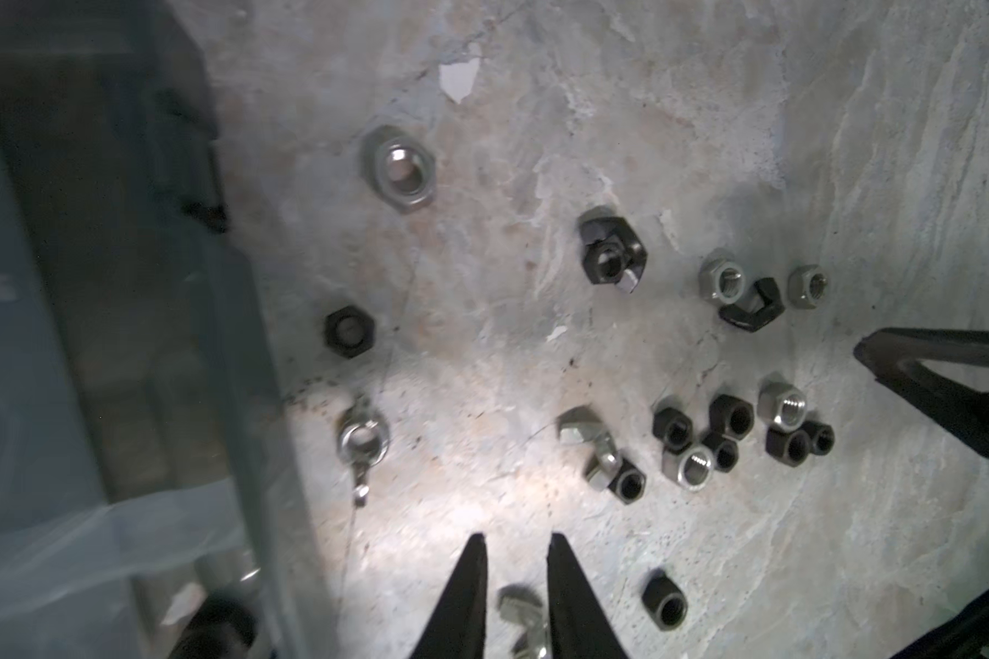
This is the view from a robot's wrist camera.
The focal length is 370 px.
the small black hex nut at (x=350, y=323) horizontal side vs hand = left
distance, fingertips to the large silver hex nut at (x=398, y=161) (cm) = 13.8
camera depth of the small black hex nut at (x=350, y=323) (cm) = 14.9
